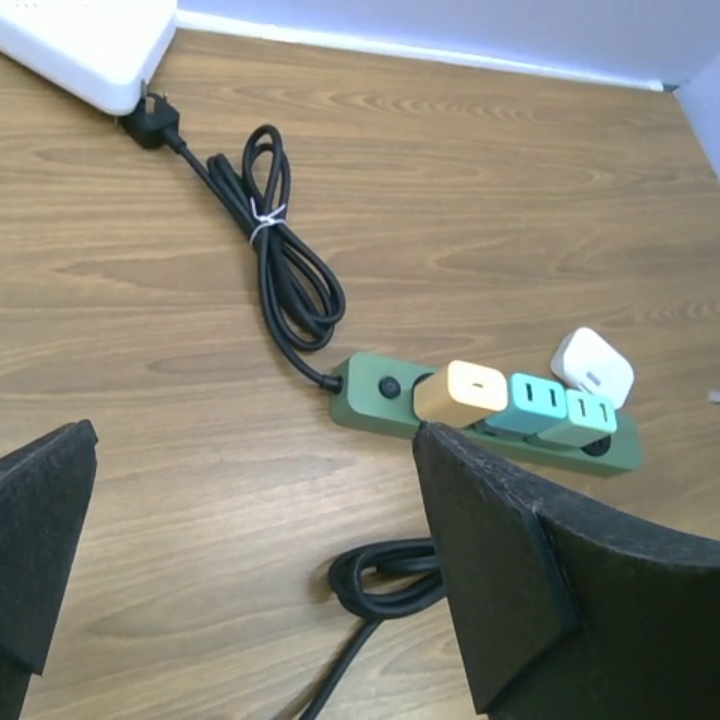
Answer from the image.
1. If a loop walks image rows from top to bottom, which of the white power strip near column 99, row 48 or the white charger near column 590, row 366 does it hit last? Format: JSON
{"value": "the white charger"}
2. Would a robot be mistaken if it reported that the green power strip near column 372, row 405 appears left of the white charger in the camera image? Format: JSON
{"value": "no"}
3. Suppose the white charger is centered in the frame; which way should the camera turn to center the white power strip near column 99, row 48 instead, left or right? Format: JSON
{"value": "left"}
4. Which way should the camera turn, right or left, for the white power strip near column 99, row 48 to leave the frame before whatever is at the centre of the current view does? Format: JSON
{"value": "right"}
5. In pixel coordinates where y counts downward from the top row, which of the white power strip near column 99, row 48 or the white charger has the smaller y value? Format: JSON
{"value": "the white power strip"}
